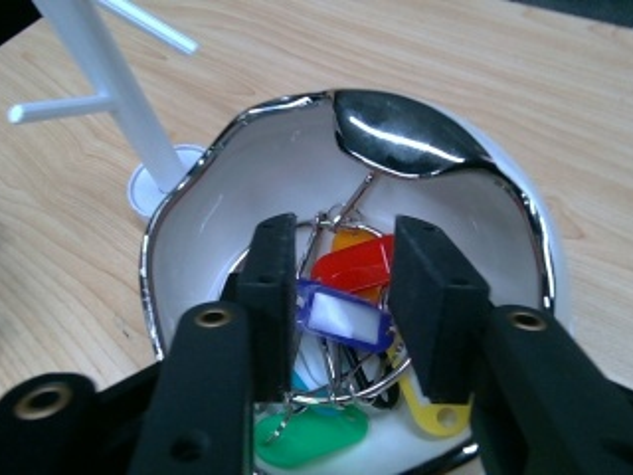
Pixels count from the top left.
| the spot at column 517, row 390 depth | 6 centimeters |
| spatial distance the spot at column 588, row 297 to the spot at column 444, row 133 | 14 centimeters |
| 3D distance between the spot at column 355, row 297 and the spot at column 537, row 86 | 20 centimeters |
